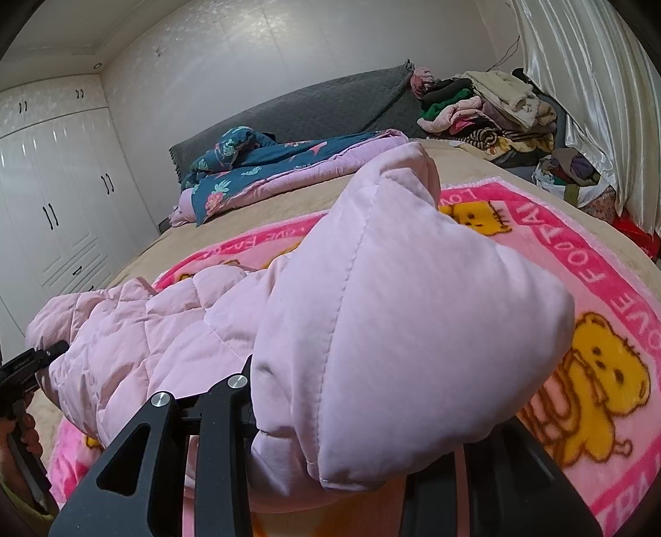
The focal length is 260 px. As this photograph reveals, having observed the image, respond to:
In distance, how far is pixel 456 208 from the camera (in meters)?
0.48

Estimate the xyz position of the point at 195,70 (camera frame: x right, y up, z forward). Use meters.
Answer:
(-1.224, 1.820, 1.610)

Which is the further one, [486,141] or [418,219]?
[486,141]

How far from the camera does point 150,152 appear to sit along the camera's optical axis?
6.589 feet

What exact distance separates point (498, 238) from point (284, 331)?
1.441 ft

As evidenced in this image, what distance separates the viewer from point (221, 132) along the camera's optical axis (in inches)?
70.47

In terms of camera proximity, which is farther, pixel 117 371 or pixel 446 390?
pixel 117 371

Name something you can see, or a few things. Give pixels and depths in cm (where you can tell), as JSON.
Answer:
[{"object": "jacket", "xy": [391, 308], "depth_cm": 5.4}, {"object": "pale curtain", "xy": [590, 76]}]

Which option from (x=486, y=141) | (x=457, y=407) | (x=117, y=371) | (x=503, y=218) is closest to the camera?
(x=457, y=407)

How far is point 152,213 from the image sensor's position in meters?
2.37

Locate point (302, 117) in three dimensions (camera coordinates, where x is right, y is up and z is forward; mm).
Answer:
(-207, 1142, 1723)

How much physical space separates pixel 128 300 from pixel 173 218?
1.66 metres

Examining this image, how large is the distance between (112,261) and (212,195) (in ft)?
5.07

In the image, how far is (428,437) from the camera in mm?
44

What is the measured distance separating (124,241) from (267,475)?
2.84m

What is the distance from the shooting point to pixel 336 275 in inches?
2.44

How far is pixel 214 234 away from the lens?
1035 mm

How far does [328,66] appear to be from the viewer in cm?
164.7
